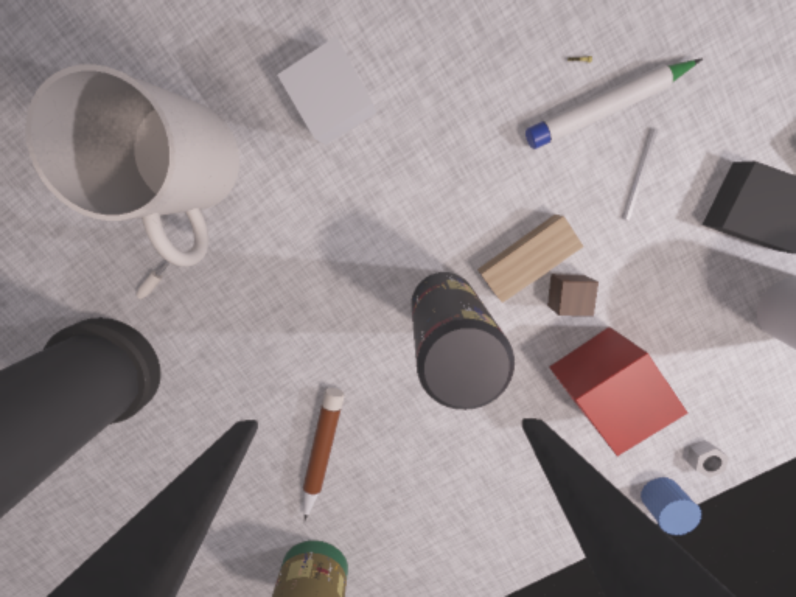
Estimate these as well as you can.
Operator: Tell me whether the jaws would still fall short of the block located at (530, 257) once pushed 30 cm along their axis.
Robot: no
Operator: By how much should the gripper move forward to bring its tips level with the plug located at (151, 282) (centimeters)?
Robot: Still 23.1 cm.
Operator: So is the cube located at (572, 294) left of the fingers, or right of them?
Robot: For the cube located at (572, 294), it's right.
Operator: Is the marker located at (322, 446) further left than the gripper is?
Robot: yes
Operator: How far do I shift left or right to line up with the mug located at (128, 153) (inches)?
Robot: Just about 7.6 in to the left.
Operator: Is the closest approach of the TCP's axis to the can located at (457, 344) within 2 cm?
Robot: no
